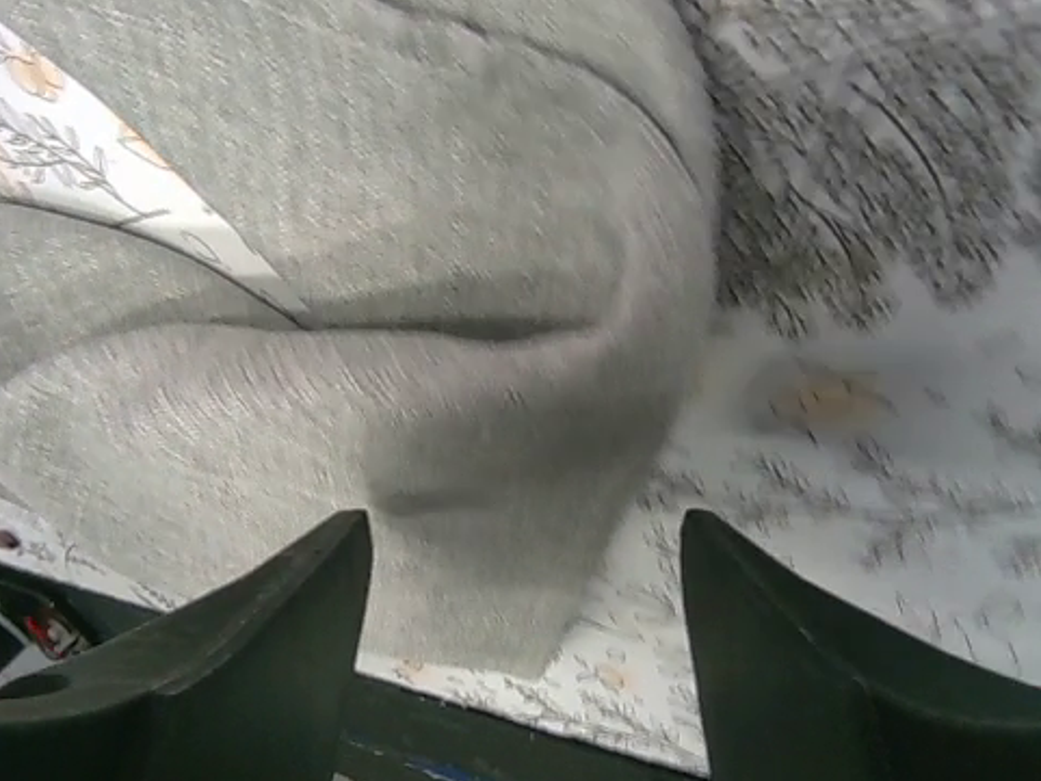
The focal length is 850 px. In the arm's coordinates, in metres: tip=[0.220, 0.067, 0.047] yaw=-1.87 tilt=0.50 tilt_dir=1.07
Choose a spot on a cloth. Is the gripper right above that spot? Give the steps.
Cloth: at (431, 94)
Where the gripper would land: (615, 395)
Gap right in the image ~ -0.035 m
Gap up in the image ~ 0.057 m
Image right, in the arm's axes = (cos(yaw), sin(yaw)) = (cos(-1.87), sin(-1.87)) = (-0.295, -0.956)
Image up, in the arm's axes = (-sin(yaw), cos(yaw)) = (0.956, -0.295)
Move = gap right * image right + gap up * image up = -0.035 * (-0.295, -0.956) + 0.057 * (0.956, -0.295) = (0.065, 0.017) m
New position = tip + move = (0.220, 0.067) + (0.065, 0.017) = (0.285, 0.084) m
Length of the move = sqrt(0.065**2 + 0.017**2) = 0.067 m
Lined up (within 0.02 m)? 0.067 >= 0.02, so no
